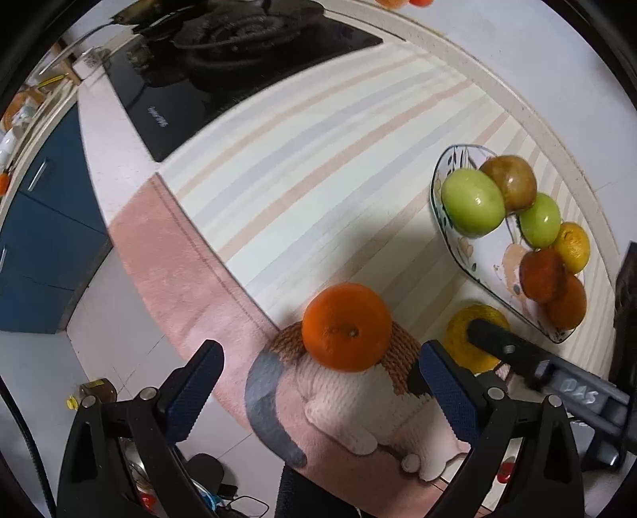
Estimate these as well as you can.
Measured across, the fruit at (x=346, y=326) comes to 5.9 centimetres.
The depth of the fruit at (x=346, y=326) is 14.6 centimetres.
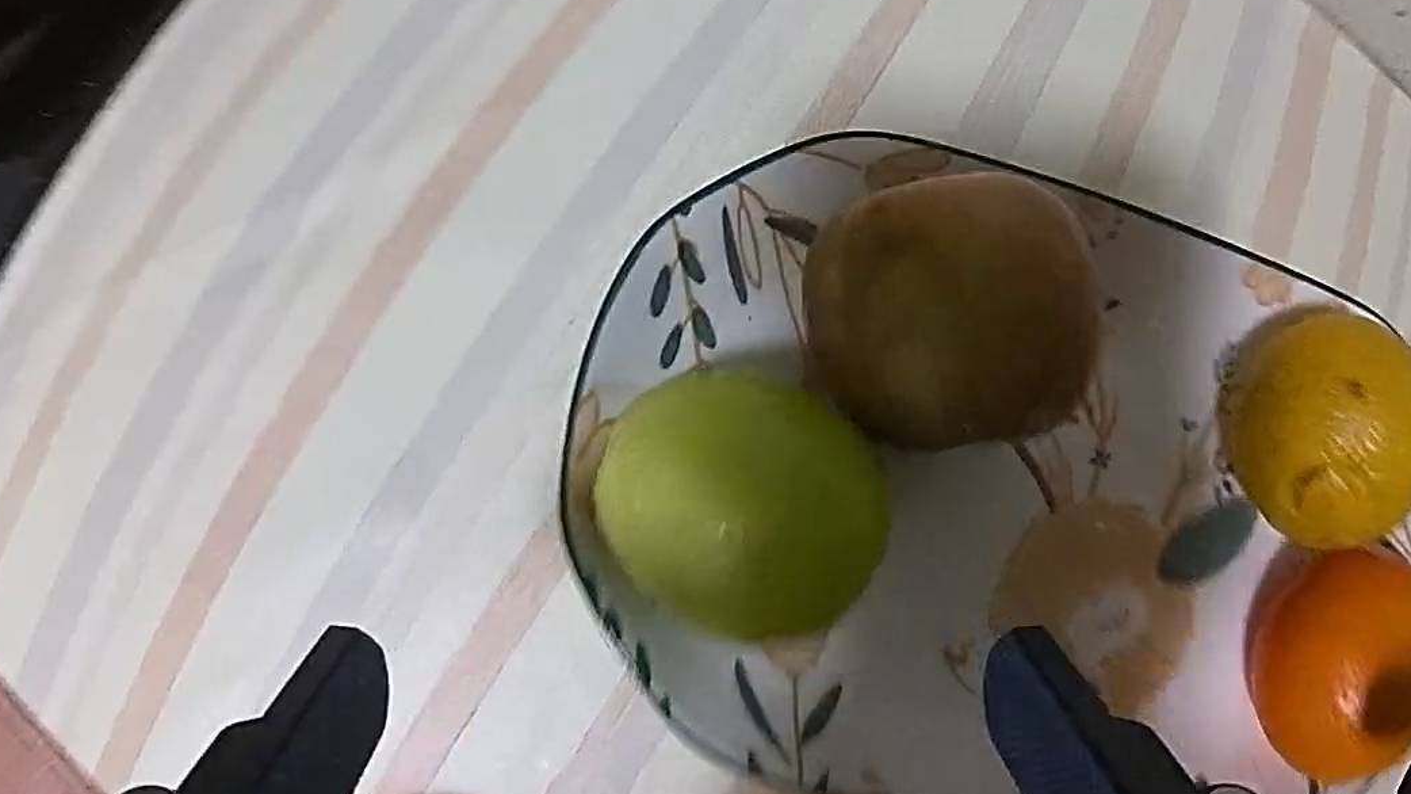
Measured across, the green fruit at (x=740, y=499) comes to 5.8 centimetres.
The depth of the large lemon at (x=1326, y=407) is 15.4 centimetres.
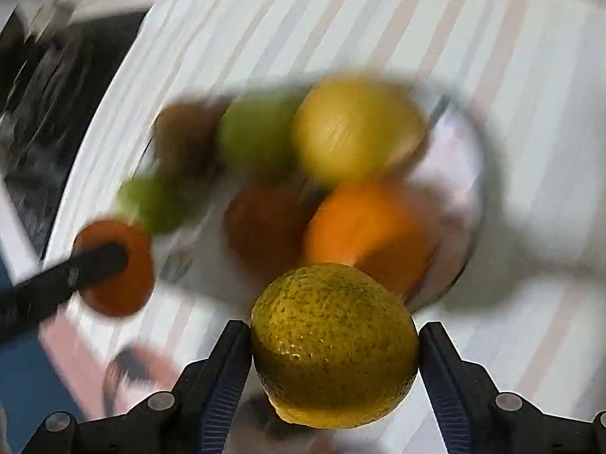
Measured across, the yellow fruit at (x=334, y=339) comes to 4.7 centimetres.
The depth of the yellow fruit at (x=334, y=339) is 9.3 centimetres.
